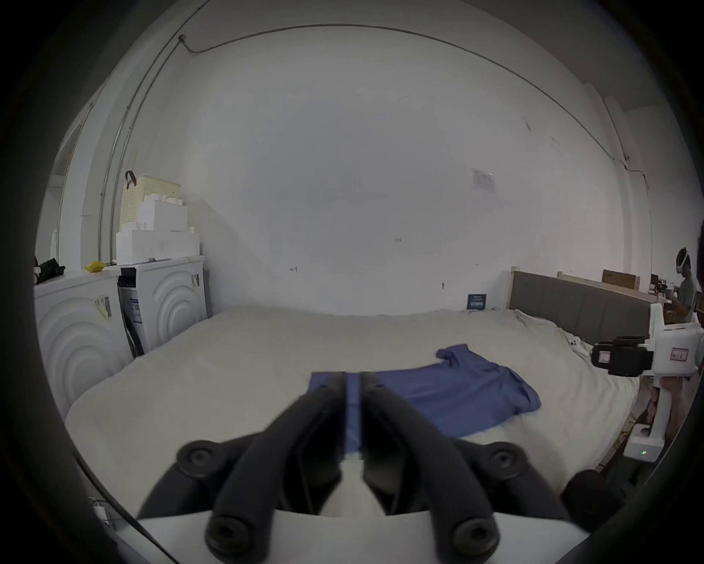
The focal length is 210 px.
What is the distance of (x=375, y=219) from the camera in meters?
1.247

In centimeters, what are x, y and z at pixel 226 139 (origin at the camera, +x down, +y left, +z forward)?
(-103.6, 91.7, 109.0)

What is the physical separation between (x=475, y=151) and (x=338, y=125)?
3.376 feet

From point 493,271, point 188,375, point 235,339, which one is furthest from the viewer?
point 493,271

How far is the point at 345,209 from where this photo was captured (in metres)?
1.229

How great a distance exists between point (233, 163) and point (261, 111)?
0.448m

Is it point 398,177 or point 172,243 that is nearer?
point 172,243

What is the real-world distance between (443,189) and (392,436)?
149.0 cm

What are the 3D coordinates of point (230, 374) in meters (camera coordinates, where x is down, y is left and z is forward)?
(0.283, 0.377, 0.529)

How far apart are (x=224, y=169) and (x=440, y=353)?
1.672m

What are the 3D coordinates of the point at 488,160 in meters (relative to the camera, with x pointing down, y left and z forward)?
(-0.948, -1.061, 1.207)

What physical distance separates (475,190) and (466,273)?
0.615 meters

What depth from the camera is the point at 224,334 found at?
0.788 m

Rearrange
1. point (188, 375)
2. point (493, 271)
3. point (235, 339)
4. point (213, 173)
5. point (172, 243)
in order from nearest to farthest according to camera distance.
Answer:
1. point (188, 375)
2. point (235, 339)
3. point (172, 243)
4. point (213, 173)
5. point (493, 271)

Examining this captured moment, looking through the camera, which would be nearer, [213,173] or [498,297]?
[213,173]

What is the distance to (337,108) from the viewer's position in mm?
1107

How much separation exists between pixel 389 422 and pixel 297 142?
1.497m

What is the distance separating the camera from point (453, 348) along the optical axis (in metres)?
0.736

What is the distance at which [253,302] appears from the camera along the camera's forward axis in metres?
1.277

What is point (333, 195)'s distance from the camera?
1.211 meters

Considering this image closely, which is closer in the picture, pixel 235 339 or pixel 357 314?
pixel 235 339

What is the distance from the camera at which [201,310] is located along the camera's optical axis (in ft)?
3.530

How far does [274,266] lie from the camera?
1.255 m
